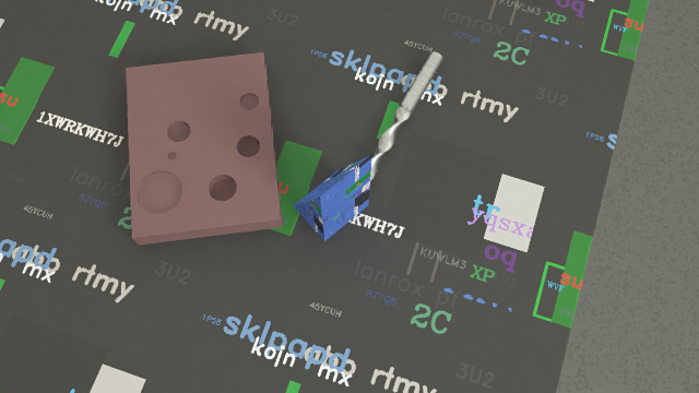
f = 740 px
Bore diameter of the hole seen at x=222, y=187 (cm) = 2.3 cm
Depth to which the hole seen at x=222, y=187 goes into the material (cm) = 1.1 cm
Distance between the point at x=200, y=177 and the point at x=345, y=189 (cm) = 13.6 cm
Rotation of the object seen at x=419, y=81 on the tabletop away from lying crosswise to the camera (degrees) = 61°
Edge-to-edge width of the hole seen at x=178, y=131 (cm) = 1.9 cm
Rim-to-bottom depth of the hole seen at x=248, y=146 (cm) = 1.0 cm
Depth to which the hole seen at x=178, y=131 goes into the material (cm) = 0.6 cm
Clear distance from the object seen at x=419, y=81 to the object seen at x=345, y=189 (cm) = 0.7 cm
